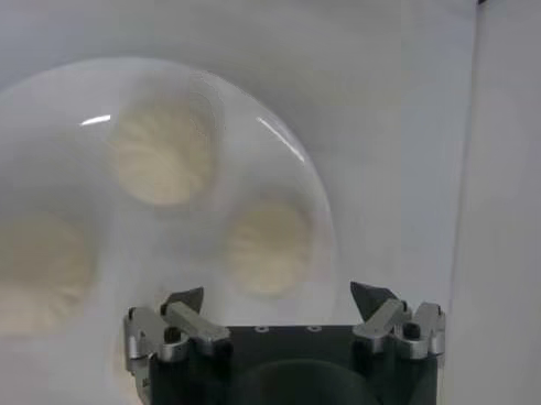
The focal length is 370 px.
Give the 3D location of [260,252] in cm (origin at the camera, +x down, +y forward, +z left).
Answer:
(4.5, 32.6, 0.9)

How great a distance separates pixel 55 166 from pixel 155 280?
0.369ft

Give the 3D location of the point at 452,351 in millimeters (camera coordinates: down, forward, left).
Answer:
(178, 436, -217)

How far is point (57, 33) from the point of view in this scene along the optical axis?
0.268m

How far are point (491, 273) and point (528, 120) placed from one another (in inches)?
6.83

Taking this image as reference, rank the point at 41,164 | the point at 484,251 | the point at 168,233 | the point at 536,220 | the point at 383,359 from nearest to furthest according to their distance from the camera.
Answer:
1. the point at 383,359
2. the point at 41,164
3. the point at 168,233
4. the point at 536,220
5. the point at 484,251

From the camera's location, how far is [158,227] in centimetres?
29.2

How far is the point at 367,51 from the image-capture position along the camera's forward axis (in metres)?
0.395

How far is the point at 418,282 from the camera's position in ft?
1.377

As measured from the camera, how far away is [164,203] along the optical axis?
29.4 cm

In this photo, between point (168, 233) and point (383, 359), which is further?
point (168, 233)

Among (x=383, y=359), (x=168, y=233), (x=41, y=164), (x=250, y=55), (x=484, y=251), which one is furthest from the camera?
(x=484, y=251)

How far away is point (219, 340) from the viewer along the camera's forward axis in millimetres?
148

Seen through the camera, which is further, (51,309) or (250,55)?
(250,55)

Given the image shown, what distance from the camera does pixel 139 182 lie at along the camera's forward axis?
28.5cm

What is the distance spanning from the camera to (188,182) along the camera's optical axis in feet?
0.989

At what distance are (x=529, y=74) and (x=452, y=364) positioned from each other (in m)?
0.345

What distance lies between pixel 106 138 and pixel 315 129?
0.194 meters

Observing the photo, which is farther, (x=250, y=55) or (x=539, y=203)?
(x=539, y=203)

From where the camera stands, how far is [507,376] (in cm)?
37.3

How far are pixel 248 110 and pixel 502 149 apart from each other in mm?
309

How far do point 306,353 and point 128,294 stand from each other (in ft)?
0.607

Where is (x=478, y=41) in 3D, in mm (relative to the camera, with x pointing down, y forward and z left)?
(-206, 471, -266)
